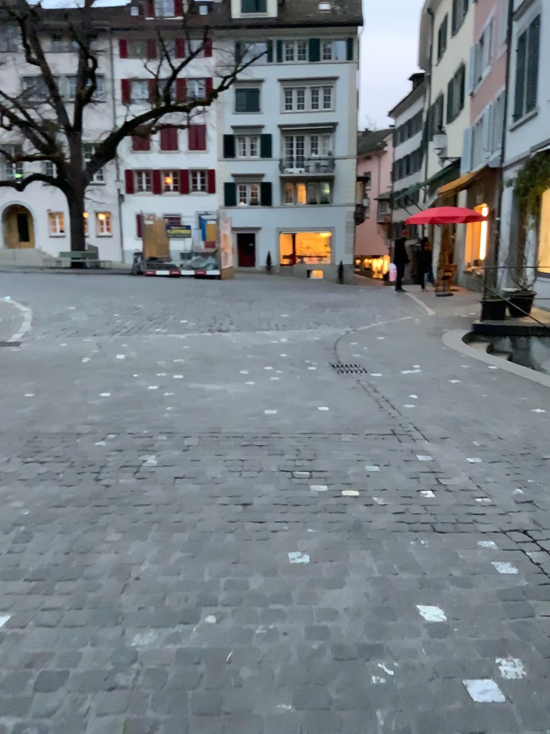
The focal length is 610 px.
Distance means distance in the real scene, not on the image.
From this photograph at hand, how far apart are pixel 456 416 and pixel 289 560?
107 inches

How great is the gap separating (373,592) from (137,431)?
8.18 feet

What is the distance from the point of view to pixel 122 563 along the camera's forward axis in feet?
8.49

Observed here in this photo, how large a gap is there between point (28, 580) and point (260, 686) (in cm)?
111

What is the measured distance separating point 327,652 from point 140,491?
64.4 inches

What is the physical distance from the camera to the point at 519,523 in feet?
10.1

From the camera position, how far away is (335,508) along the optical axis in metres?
3.22

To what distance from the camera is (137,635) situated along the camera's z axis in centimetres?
211

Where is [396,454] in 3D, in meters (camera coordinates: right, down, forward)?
(0.81, 0.58, 4.11)

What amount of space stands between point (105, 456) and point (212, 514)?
3.68ft

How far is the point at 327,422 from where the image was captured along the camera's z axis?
15.7ft

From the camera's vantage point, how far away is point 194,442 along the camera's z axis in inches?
167

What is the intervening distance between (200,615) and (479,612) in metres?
1.04

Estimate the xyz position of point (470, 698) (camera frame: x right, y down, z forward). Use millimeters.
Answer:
(591, 1001, 1860)

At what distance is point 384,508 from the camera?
127 inches

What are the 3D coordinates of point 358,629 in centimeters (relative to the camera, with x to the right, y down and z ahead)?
(30, 93, 218)

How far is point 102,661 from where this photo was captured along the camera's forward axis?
1.96 metres

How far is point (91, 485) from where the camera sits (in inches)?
136
